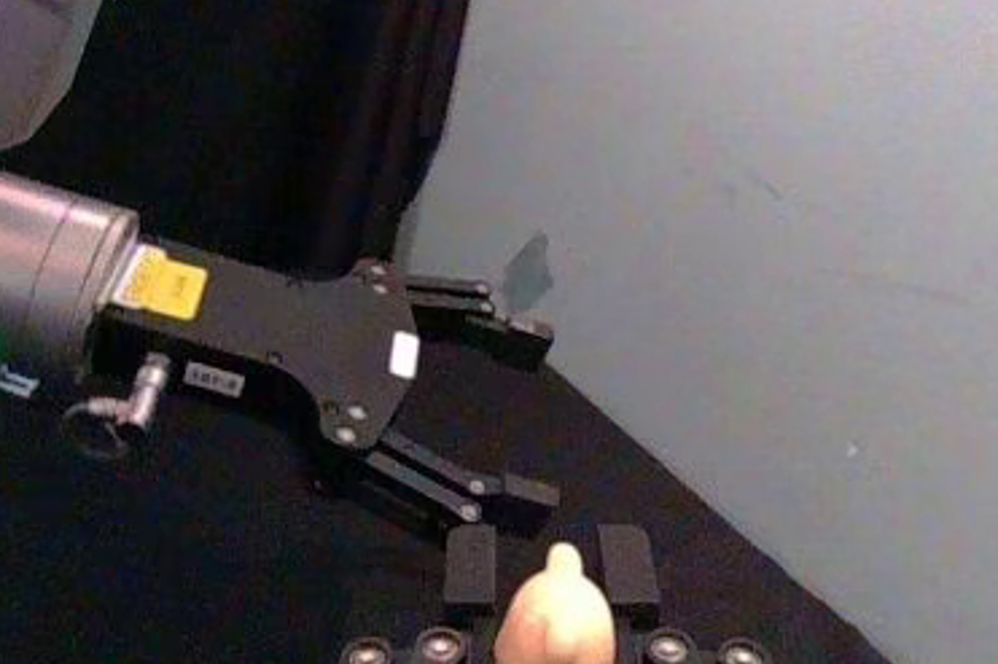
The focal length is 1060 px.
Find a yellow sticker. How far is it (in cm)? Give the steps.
Pixel: (165, 288)
Endpoints: (130, 273), (199, 296)
Apparent span = sqrt((199 - 130)^2 + (296 - 273)^2) = 73 px
Real span ≈ 2.2 cm
Distance = focal length * real span / apparent span = 1060 * 2.2 / 73 = 31.9 cm
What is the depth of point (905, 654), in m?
0.495
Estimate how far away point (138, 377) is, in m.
0.312
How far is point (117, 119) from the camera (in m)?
0.916
